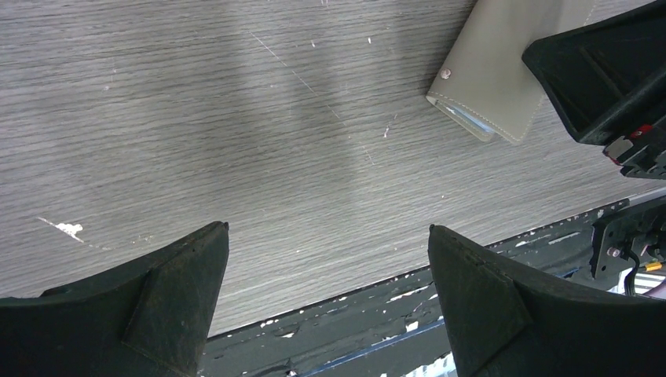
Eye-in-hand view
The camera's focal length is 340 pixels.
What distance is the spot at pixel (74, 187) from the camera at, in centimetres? Looks like 17.5 cm.
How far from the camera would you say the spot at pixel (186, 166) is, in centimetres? Looks like 19.0 cm.
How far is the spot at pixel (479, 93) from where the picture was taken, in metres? The camera is 0.205 m from the spot at pixel (479, 93).
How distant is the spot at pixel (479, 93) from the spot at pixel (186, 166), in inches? Straight line: 7.0 in.
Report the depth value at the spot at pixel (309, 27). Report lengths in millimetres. I'd estimate 186 mm.
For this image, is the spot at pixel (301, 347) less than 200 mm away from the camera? no
